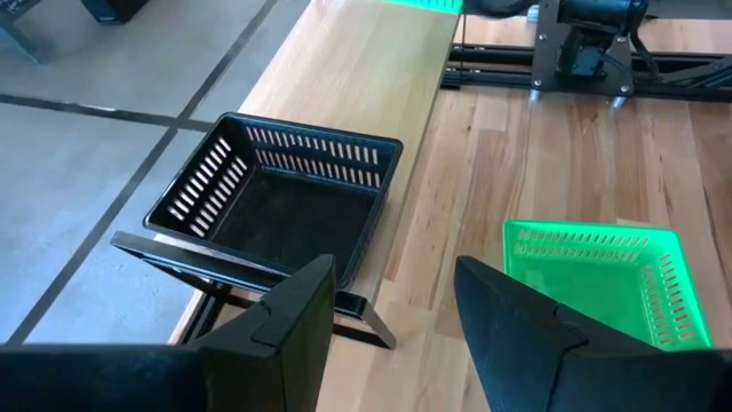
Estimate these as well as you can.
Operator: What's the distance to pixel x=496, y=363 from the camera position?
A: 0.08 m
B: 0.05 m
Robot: A
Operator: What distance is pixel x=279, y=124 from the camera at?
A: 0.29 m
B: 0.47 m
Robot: A
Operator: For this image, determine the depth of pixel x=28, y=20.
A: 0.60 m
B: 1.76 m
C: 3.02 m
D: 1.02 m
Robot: C
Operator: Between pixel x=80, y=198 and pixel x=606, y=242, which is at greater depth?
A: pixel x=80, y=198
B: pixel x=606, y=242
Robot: A
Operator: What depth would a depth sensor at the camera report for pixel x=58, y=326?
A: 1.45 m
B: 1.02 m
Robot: A
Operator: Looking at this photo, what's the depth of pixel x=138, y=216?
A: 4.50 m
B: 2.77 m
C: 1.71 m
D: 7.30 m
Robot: C
